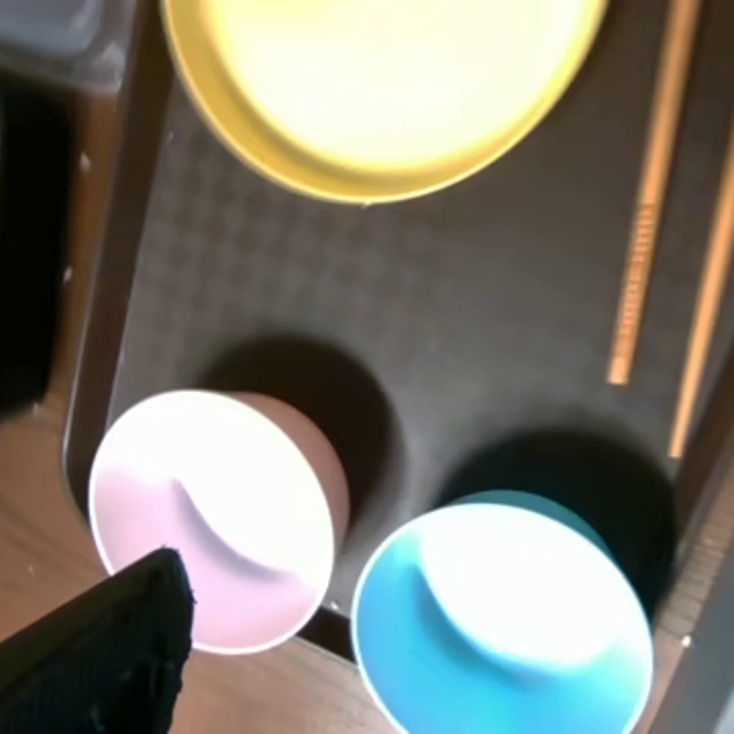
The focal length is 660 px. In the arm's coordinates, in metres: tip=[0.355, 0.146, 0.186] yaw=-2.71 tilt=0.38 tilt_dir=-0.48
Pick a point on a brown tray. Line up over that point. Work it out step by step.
Brown tray: pixel (410, 315)
Spot straight below the gripper: (562, 387)
Gap right in the picture ≈ -0.067 m
Gap up in the picture ≈ 0.029 m
Picture right, in the arm's axes = (cos(yaw), sin(yaw)) = (cos(-2.71), sin(-2.71)) = (-0.908, -0.418)
Picture up, in the arm's axes = (-sin(yaw), cos(yaw)) = (0.418, -0.908)
Move = gap right × picture right + gap up × picture up = -0.067 × (-0.908, -0.418) + 0.029 × (0.418, -0.908) = (0.073, 0.002) m
New position = tip + move = (0.355, 0.146) + (0.073, 0.002) = (0.428, 0.148) m
Length of the move = √(0.073² + 0.002²) = 0.073 m
Lined up to begin with (within 0.02 m)? 0.073 ≥ 0.02, so no
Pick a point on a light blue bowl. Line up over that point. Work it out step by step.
Light blue bowl: pixel (496, 620)
Spot straight below the gripper: (562, 387)
Gap right in the picture ≈ -0.026 m
Gap up in the picture ≈ -0.112 m
Picture right, in the arm's axes = (cos(yaw), sin(yaw)) = (cos(-2.71), sin(-2.71)) = (-0.908, -0.418)
Picture up, in the arm's axes = (-sin(yaw), cos(yaw)) = (0.418, -0.908)
Move = gap right × picture right + gap up × picture up = -0.026 × (-0.908, -0.418) + (-0.112) × (0.418, -0.908) = (-0.023, 0.113) m
New position = tip + move = (0.355, 0.146) + (-0.023, 0.113) = (0.332, 0.259) m
Length of the move = √((-0.023)² + 0.113²) = 0.115 m
Lined up to begin with (within 0.02 m)? 0.115 ≥ 0.02, so no
